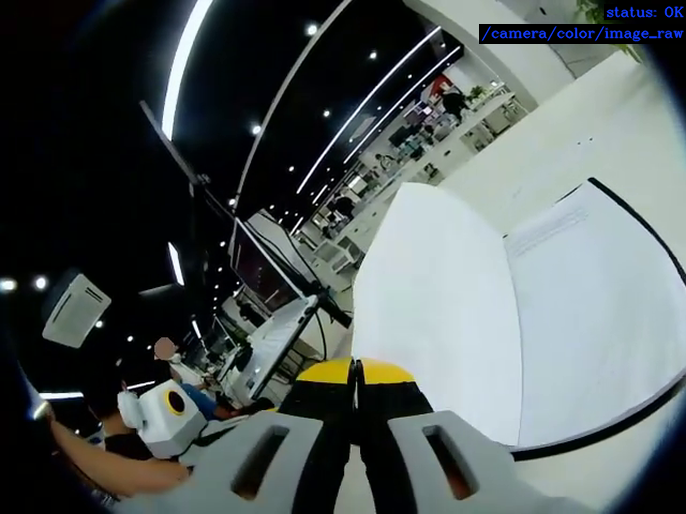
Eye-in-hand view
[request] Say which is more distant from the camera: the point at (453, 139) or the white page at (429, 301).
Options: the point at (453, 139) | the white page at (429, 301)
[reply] the point at (453, 139)
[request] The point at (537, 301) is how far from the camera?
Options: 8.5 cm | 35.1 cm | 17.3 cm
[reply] 17.3 cm
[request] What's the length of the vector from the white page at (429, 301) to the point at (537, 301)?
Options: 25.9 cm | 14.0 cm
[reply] 14.0 cm
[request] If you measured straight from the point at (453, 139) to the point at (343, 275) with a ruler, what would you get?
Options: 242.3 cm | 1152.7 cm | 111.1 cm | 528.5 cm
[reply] 242.3 cm
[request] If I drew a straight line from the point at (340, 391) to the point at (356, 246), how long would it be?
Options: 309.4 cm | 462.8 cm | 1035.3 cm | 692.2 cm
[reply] 309.4 cm
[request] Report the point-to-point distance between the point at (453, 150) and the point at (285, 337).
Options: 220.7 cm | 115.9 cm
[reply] 220.7 cm
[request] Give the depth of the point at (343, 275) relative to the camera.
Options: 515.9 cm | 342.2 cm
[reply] 342.2 cm
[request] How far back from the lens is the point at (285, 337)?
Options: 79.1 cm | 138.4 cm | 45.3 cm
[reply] 45.3 cm
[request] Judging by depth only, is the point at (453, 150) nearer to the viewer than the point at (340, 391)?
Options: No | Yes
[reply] No
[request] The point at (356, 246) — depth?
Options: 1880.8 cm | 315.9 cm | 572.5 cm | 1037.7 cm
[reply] 315.9 cm
